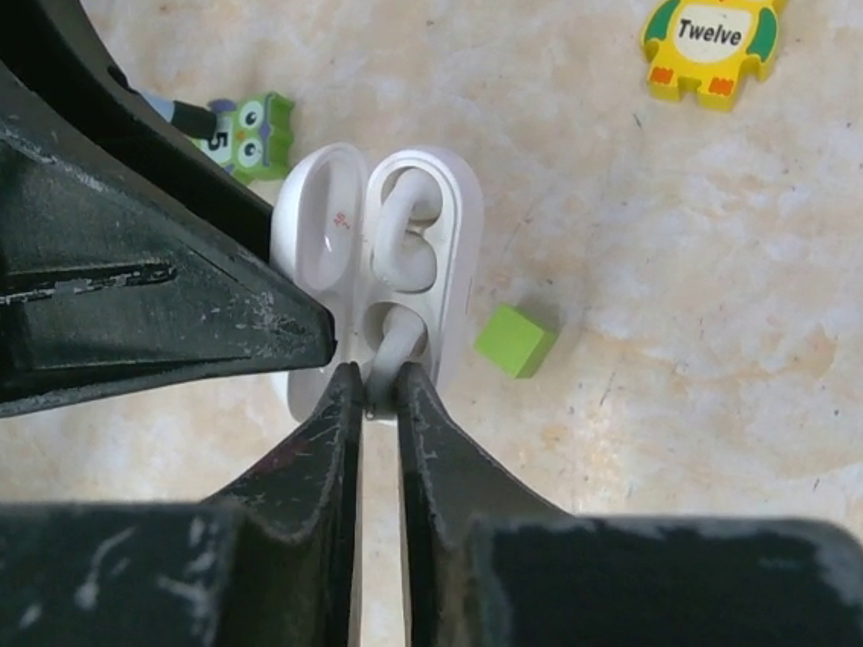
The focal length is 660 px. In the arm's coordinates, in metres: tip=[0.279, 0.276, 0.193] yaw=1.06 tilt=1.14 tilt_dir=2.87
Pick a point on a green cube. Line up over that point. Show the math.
Green cube: at (513, 341)
Going straight down, the gripper lands at: (567, 402)
Error right in the picture ~ -0.017 m
Error up in the picture ~ 0.026 m
Picture right, in the arm's axes = (cos(yaw), sin(yaw)) = (cos(1.06), sin(1.06)) = (0.489, 0.872)
Picture up, in the arm's axes = (-sin(yaw), cos(yaw)) = (-0.872, 0.489)
Move = error right * picture right + error up * picture up = -0.017 * (0.489, 0.872) + 0.026 * (-0.872, 0.489) = (-0.031, -0.002) m
New position = tip + move = (0.279, 0.276) + (-0.031, -0.002) = (0.248, 0.274) m
Length of the move = sqrt((-0.031)**2 + (-0.002)**2) = 0.031 m
Already lined up (within 0.02 m)? 0.031 >= 0.02, so no
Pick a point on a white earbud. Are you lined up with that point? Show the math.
White earbud: at (405, 267)
Going straight down, the gripper lands at: (567, 402)
Error right in the picture ~ 0.009 m, ignoring height (the point only appears left of the landing spot because of the viewpoint)
Error up in the picture ~ 0.022 m
Picture right, in the arm's axes = (cos(yaw), sin(yaw)) = (cos(1.06), sin(1.06)) = (0.489, 0.872)
Picture up, in the arm's axes = (-sin(yaw), cos(yaw)) = (-0.872, 0.489)
Move = error right * picture right + error up * picture up = 0.009 * (0.489, 0.872) + 0.022 * (-0.872, 0.489) = (-0.015, 0.019) m
New position = tip + move = (0.279, 0.276) + (-0.015, 0.019) = (0.264, 0.295) m
Length of the move = sqrt((-0.015)**2 + 0.019**2) = 0.024 m
Lined up (within 0.02 m)? 0.024 >= 0.02, so no
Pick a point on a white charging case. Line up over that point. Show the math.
White charging case: at (329, 204)
Going straight down, the gripper lands at: (567, 402)
Error right in the picture ~ -0.004 m
Error up in the picture ~ 0.036 m
Picture right, in the arm's axes = (cos(yaw), sin(yaw)) = (cos(1.06), sin(1.06)) = (0.489, 0.872)
Picture up, in the arm's axes = (-sin(yaw), cos(yaw)) = (-0.872, 0.489)
Move = error right * picture right + error up * picture up = -0.004 * (0.489, 0.872) + 0.036 * (-0.872, 0.489) = (-0.033, 0.014) m
New position = tip + move = (0.279, 0.276) + (-0.033, 0.014) = (0.246, 0.290) m
Length of the move = sqrt((-0.033)**2 + 0.014**2) = 0.036 m
Already lined up (within 0.02 m)? 0.036 >= 0.02, so no
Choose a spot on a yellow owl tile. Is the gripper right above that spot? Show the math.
Yellow owl tile: at (710, 34)
Going straight down, the gripper lands at: (567, 402)
Error right in the picture ~ 0.074 m
Error up in the picture ~ 0.153 m
Picture right, in the arm's axes = (cos(yaw), sin(yaw)) = (cos(1.06), sin(1.06)) = (0.489, 0.872)
Picture up, in the arm's axes = (-sin(yaw), cos(yaw)) = (-0.872, 0.489)
Move = error right * picture right + error up * picture up = 0.074 * (0.489, 0.872) + 0.153 * (-0.872, 0.489) = (-0.097, 0.139) m
New position = tip + move = (0.279, 0.276) + (-0.097, 0.139) = (0.182, 0.415) m
Length of the move = sqrt((-0.097)**2 + 0.139**2) = 0.169 m
Lined up (within 0.02 m)? 0.169 >= 0.02, so no
